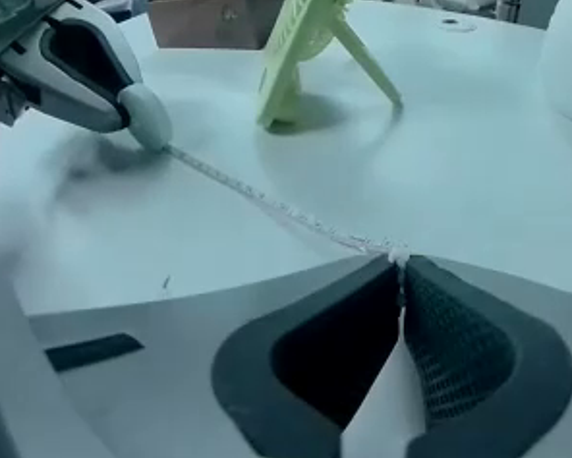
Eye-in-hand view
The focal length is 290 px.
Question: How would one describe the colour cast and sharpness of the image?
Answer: The image has a cool blue-green cast and is somewhat soft and blurry.

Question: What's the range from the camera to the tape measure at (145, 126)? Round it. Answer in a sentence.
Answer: The picture puts the tape measure at (145, 126) at a depth of 8 inches.

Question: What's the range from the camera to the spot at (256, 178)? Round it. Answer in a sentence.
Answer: The spot at (256, 178) appears at a camera distance of 7 inches.

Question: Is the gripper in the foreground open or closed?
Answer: The gripper is closed at its tips, pinching the end of a thin strand.

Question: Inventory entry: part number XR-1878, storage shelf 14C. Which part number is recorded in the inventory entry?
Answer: XR-1878

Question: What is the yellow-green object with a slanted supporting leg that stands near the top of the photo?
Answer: A plastic stand or holder

